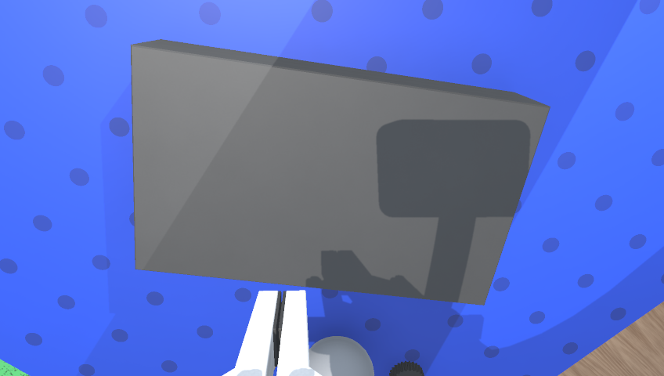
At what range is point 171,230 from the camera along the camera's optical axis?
259 mm

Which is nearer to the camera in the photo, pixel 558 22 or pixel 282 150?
pixel 282 150

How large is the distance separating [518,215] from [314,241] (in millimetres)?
157

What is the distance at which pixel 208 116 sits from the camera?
23.4 cm

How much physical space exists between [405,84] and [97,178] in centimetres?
21.3

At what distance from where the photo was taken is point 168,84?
0.746ft

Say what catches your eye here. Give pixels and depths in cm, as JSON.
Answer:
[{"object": "ball", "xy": [340, 358], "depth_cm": 31.2}, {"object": "box", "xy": [323, 173], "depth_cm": 24.9}]

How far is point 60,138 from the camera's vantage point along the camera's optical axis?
285mm

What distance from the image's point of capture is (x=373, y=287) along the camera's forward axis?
0.279 meters

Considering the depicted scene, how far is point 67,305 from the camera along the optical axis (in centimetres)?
33.3

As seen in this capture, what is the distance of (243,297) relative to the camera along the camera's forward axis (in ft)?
1.103

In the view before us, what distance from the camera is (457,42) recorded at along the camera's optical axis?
272 mm

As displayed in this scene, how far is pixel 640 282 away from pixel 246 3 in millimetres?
358

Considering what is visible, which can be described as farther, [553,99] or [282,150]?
[553,99]

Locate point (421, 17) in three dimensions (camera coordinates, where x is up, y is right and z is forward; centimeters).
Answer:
(10.4, 5.5, 26.6)

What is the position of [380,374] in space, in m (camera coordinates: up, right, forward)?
(-0.158, 0.042, 0.370)

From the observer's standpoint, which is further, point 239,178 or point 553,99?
point 553,99

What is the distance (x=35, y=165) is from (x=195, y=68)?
0.151 m
